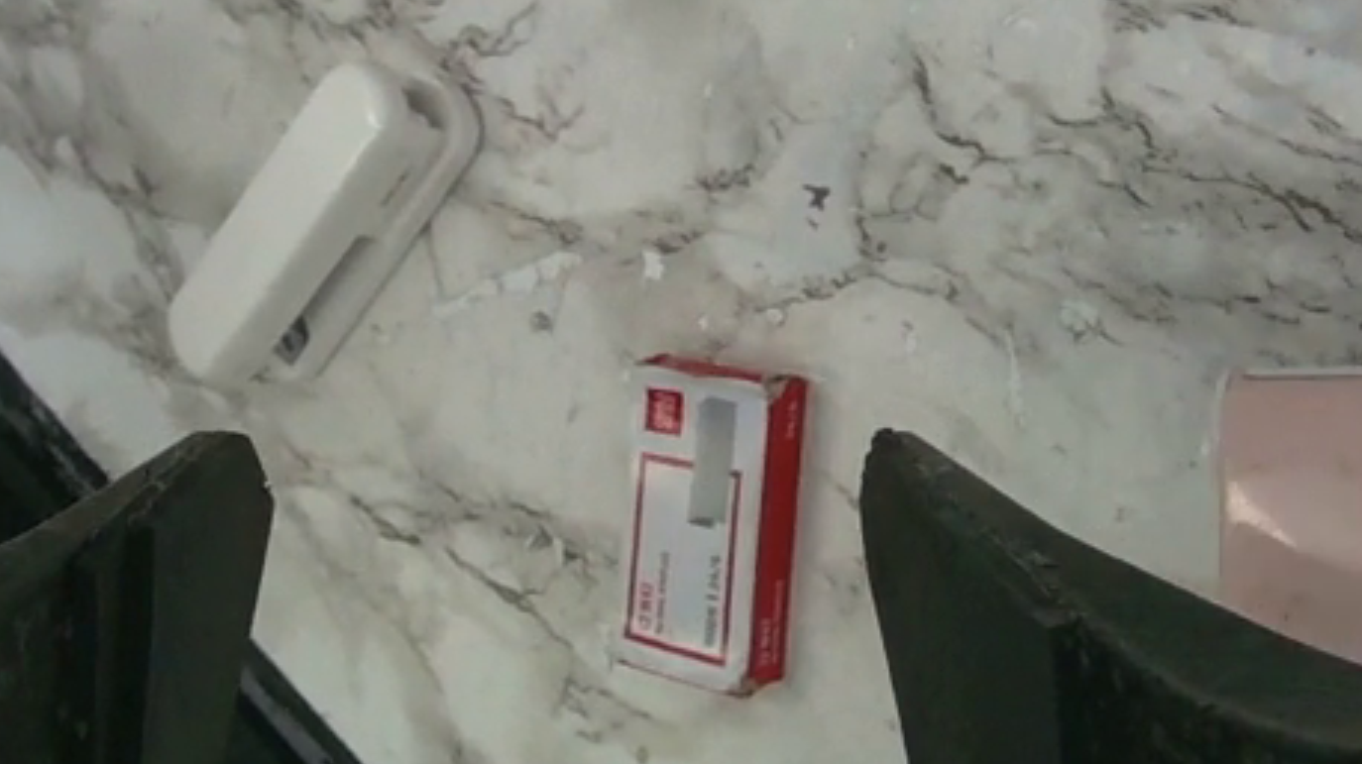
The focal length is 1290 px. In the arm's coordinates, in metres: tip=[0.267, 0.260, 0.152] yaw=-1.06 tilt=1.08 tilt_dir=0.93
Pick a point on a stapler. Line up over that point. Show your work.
Stapler: at (325, 215)
Spot straight below the gripper: (998, 425)
Error right in the picture ≈ -0.157 m
Error up in the picture ≈ 0.051 m
Picture right, in the arm's axes = (cos(yaw), sin(yaw)) = (cos(-1.06), sin(-1.06)) = (0.489, -0.872)
Picture up, in the arm's axes = (-sin(yaw), cos(yaw)) = (0.872, 0.489)
Move = error right × picture right + error up × picture up = -0.157 × (0.489, -0.872) + 0.051 × (0.872, 0.489) = (-0.032, 0.162) m
Target = tip + move = (0.267, 0.260) + (-0.032, 0.162) = (0.235, 0.422) m
Distance to move = √((-0.032)² + 0.162²) = 0.165 m
Lined up already (within 0.02 m)? 0.165 ≥ 0.02, so no
